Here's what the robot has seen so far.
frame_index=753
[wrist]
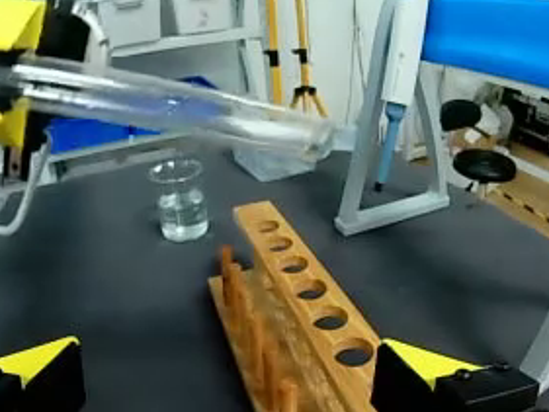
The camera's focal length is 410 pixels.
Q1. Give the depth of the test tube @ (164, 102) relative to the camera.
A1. 142 mm.

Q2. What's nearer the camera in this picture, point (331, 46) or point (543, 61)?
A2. Point (543, 61).

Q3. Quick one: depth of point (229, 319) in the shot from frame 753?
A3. 342 mm.

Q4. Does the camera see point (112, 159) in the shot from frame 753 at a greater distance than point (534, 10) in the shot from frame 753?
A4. Yep.

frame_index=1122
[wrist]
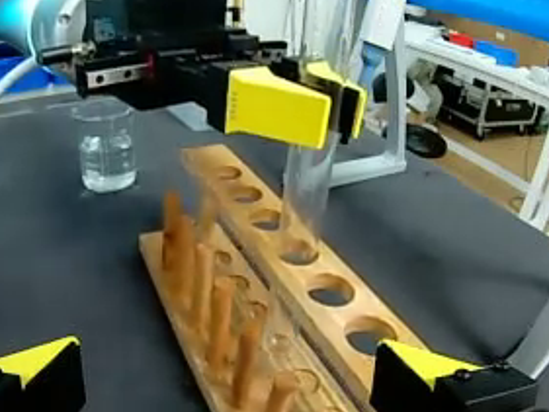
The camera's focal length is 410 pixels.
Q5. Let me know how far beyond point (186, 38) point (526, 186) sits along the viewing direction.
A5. 1740 mm.

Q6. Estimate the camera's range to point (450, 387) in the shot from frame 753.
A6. 72 mm.

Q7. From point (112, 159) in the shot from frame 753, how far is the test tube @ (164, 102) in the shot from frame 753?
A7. 2155 mm.

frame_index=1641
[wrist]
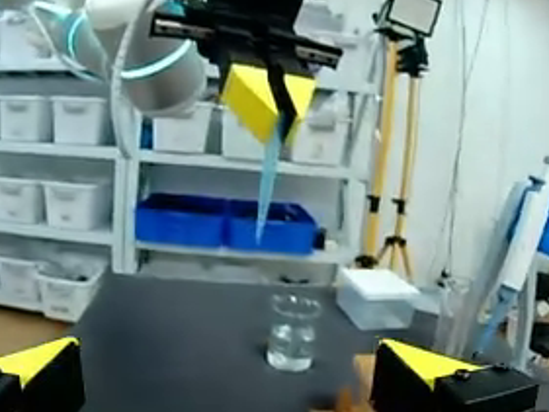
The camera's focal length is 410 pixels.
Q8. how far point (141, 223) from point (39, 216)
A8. 596 mm.

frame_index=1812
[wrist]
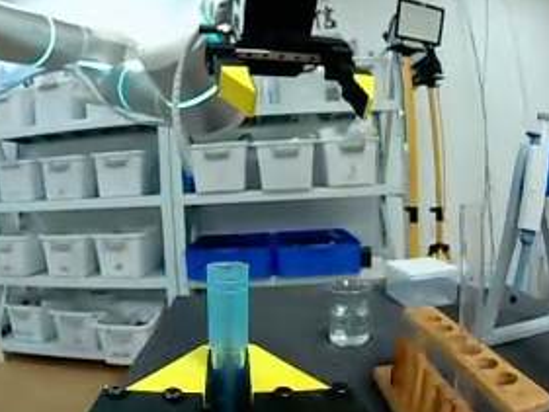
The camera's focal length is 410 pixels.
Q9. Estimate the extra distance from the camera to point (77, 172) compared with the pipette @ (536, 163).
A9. 1591 mm.

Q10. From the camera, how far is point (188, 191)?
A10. 2028 mm.

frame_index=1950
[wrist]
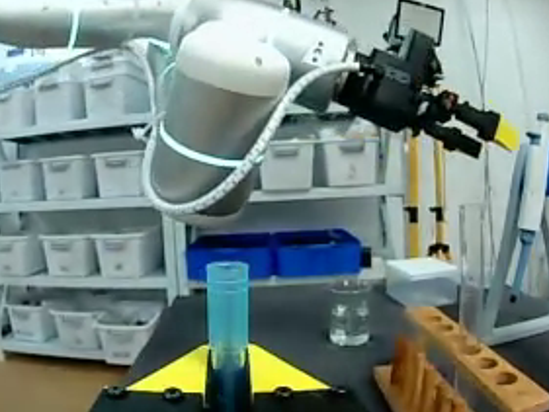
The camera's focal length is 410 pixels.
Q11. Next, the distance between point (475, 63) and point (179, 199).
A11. 2868 mm.

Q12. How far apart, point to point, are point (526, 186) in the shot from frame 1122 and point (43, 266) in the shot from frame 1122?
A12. 2270 mm.

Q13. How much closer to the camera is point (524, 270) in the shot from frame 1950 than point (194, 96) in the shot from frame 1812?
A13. 81 mm.

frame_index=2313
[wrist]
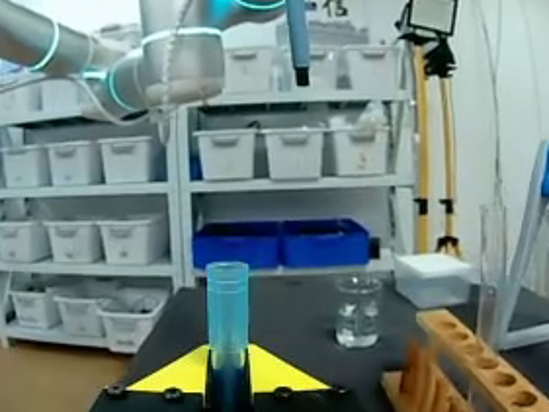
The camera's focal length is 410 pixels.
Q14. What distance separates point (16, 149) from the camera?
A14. 1980 mm.

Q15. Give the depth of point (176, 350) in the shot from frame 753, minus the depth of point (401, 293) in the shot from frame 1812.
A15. -395 mm.

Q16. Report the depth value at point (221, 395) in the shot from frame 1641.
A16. 433 mm.

